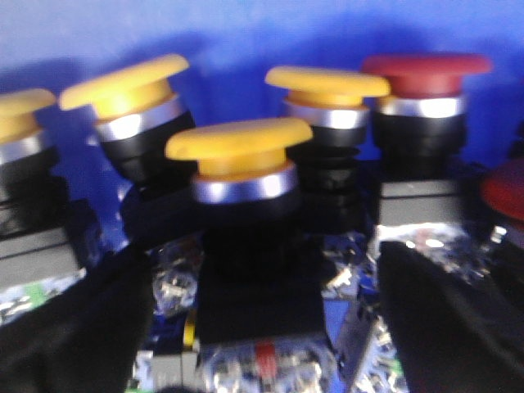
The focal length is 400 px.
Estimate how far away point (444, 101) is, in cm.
10.2
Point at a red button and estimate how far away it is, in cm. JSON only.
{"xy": [422, 75], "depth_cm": 10.2}
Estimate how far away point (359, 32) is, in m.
0.13
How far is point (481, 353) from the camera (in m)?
0.07
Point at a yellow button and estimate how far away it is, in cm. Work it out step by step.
Position in the image: (133, 89)
Opposite edges: (119, 71), (133, 112)
Size in pixels = √((133 - 119)² + (112 - 71)²) = 43 px
Physical size ≈ 1.0 cm
Distance from the camera = focal length · physical size / size in pixels = 400 · 1.0 / 43 = 9.3 cm
